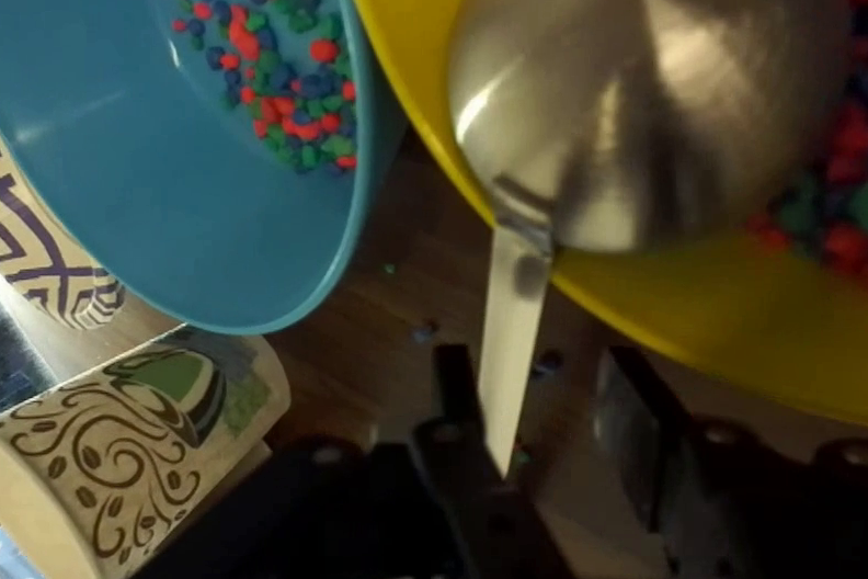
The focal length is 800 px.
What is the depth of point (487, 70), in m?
0.13
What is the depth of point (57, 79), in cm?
26.7
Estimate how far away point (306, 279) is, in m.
0.23
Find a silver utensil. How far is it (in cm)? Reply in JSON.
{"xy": [653, 34], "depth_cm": 12.0}
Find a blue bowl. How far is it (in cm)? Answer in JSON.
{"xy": [219, 231], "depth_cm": 27.3}
